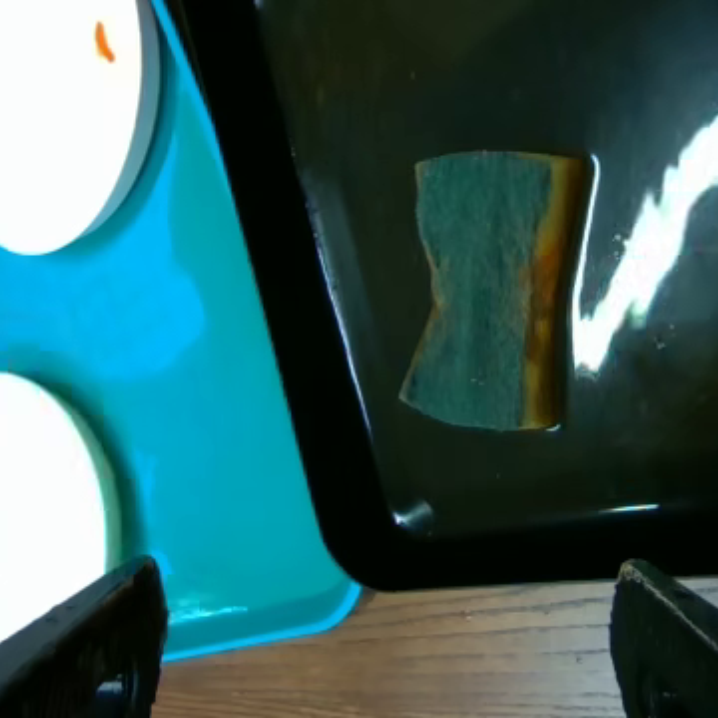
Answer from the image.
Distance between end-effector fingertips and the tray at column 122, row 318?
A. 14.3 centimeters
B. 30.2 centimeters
B. 30.2 centimeters
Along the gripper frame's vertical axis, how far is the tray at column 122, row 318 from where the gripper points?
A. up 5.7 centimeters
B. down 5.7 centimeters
B. down 5.7 centimeters
